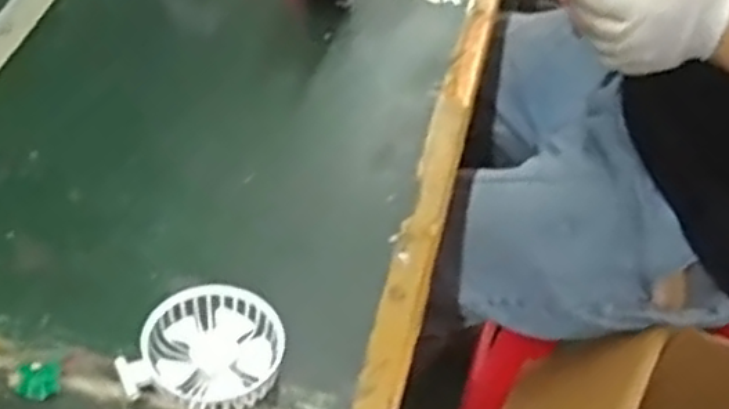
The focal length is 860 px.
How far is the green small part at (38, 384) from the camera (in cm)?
56.1
